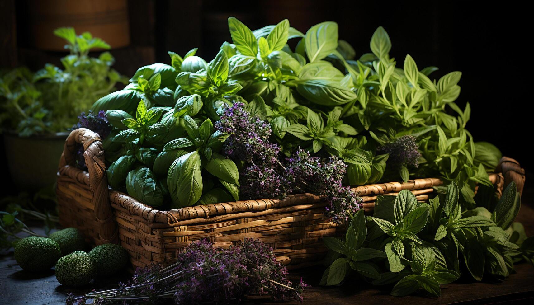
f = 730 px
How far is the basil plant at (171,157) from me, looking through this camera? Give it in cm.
72 centimeters
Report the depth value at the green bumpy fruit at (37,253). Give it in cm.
75 centimeters
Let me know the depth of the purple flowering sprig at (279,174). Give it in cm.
76 centimeters
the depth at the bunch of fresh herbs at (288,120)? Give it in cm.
78 centimeters
